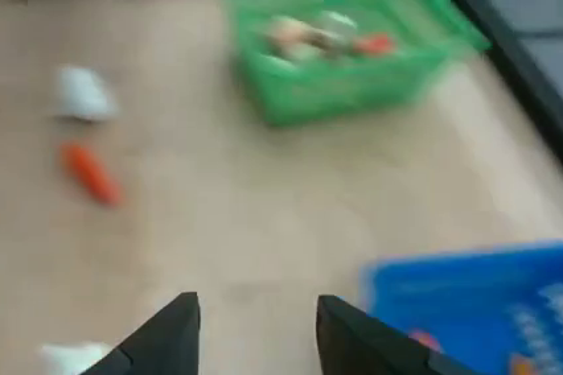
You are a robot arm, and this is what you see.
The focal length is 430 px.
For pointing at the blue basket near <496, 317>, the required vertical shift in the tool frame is down.
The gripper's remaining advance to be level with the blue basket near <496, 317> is 0.114 m.
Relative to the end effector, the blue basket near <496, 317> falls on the right.
